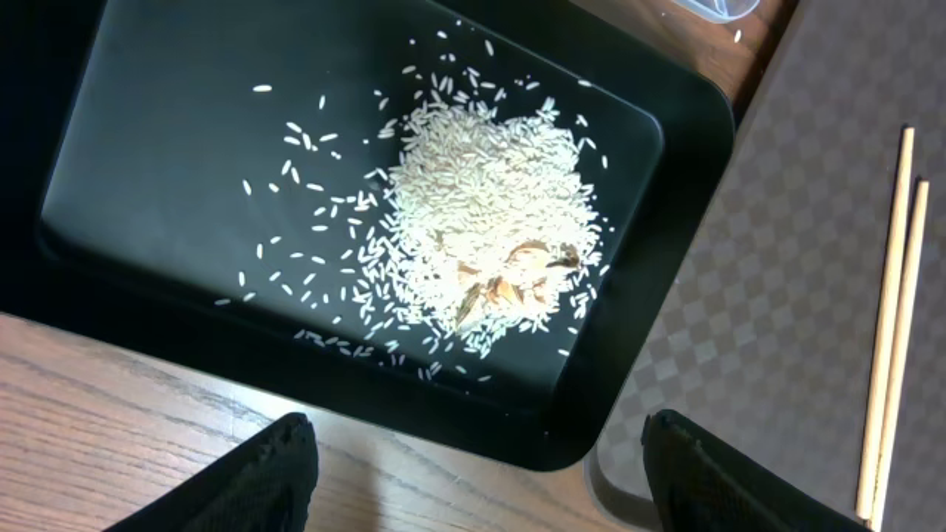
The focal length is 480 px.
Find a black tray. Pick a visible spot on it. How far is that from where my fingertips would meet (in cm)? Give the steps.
Where the fingertips would meet: pixel (471, 436), depth ~ 9.5 cm
Black tray: pixel (129, 293), depth ~ 20.9 cm
Forward = object depth - fingertip depth = 20.9 - 9.5 = 11.4 cm
Right of the fingertips ~ -15.2 cm
Down from the fingertips ~ -2.2 cm
Straight-line distance = sqrt(forward**2 + right**2 + down**2) = sqrt(11.4**2 + (-15.2)**2 + (-2.2)**2) = 19.1 cm
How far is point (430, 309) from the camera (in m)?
0.234
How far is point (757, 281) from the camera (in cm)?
26.4
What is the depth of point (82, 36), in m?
0.187
